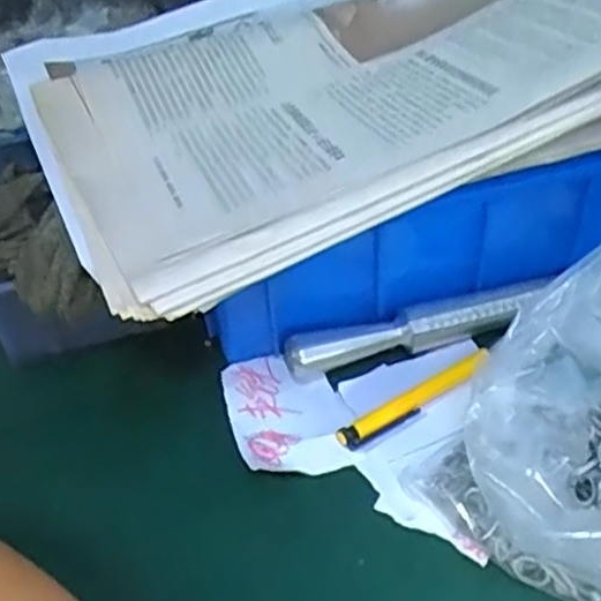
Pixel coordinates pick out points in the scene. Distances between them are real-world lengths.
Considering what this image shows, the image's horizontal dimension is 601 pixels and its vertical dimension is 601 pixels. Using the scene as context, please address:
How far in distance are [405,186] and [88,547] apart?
205 mm

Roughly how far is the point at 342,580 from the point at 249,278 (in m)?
0.124

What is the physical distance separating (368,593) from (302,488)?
0.184 ft

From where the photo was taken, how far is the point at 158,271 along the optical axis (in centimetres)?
29.7

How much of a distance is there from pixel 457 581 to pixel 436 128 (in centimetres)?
18.6

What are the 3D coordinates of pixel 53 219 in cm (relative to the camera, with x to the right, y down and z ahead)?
(-11.2, -3.6, 35.7)

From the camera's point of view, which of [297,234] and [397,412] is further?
[397,412]

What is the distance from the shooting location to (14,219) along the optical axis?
375 mm

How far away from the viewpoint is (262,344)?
390mm

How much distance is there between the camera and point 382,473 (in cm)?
34.2

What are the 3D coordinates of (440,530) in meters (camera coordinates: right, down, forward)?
(0.058, 0.095, 0.321)

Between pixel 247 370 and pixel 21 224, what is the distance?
12.8 centimetres

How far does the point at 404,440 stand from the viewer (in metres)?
0.354

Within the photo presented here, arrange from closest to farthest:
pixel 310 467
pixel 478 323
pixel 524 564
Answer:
pixel 524 564
pixel 310 467
pixel 478 323

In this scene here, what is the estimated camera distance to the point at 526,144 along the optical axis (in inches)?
12.68

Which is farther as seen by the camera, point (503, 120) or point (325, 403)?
point (325, 403)

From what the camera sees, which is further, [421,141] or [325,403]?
[325,403]

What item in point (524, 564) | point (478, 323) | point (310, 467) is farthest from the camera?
point (478, 323)

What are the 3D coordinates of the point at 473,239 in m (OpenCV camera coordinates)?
(0.083, -0.029, 0.376)

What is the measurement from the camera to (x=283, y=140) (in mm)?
359

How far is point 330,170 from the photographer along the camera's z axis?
32.7cm

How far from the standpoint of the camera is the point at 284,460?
0.347m
